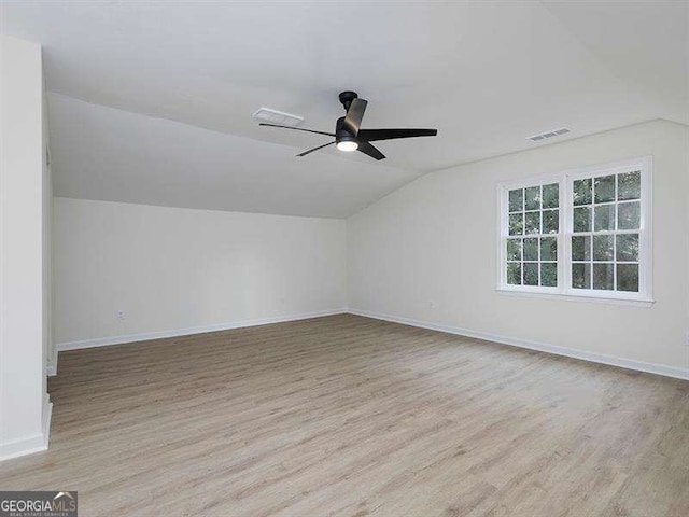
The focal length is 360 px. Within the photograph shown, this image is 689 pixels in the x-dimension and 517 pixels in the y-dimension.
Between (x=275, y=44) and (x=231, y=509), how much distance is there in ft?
9.36

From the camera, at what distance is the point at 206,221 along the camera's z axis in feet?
20.6

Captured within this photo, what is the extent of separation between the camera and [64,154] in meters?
4.18

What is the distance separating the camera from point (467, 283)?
19.1ft

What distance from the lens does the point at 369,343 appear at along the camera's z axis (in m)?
5.49

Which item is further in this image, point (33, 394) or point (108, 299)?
point (108, 299)

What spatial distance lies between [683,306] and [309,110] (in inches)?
173

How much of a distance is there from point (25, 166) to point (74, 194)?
309cm

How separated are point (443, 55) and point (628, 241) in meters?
3.34

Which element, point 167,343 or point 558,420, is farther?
point 167,343

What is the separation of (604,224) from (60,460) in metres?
5.71

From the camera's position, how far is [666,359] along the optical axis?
388 centimetres

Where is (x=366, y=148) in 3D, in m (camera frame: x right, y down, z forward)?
(0.21, -1.04, 3.40)

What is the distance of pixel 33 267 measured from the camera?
2445 mm

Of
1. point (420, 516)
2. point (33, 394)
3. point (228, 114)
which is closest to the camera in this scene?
point (420, 516)

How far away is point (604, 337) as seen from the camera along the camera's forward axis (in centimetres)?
433

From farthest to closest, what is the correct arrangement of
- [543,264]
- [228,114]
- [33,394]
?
[543,264] → [228,114] → [33,394]

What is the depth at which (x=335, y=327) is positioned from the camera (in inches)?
259

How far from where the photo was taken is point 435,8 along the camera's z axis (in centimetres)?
209

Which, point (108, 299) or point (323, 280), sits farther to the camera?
point (323, 280)

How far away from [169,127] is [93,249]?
2.48m

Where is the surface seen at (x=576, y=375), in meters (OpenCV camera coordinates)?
(2.53, 1.28, 3.93)

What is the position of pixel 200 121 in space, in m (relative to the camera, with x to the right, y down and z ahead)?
(-1.58, -1.51, 3.94)
